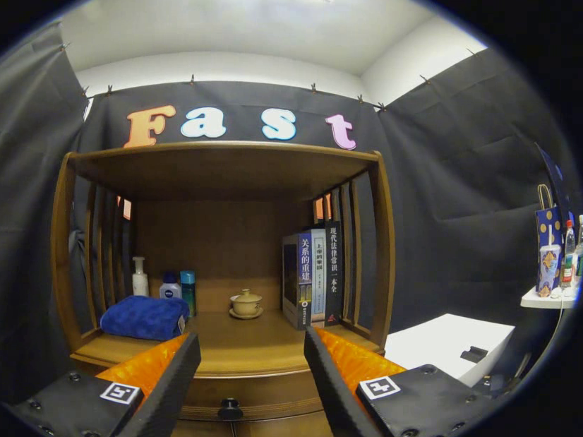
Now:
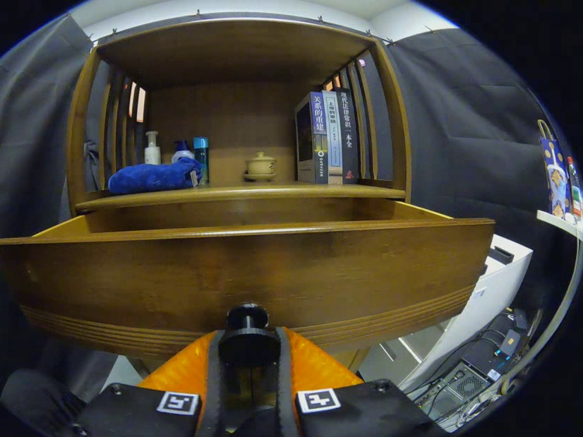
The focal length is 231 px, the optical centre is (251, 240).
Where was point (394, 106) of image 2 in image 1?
[385, 264]
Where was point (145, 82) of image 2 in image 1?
[130, 194]
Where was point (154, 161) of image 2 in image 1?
[143, 291]
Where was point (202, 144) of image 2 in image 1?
[189, 279]
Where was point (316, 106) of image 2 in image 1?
[304, 251]
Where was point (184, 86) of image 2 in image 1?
[171, 201]
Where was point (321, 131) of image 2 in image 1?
[306, 281]
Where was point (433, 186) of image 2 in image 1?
[419, 274]
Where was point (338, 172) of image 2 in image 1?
[321, 318]
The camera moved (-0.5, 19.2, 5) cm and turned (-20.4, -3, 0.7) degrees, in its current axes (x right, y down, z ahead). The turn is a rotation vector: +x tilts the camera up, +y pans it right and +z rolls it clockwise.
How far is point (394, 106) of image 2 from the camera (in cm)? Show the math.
Same point in image 1: (385, 264)
Lens distortion: too large to triangulate
Depth by eye ≈ 27.5 cm
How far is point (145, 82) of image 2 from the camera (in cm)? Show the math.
Same point in image 1: (130, 194)
Lens distortion: too large to triangulate
Depth by eye ≈ 46.5 cm
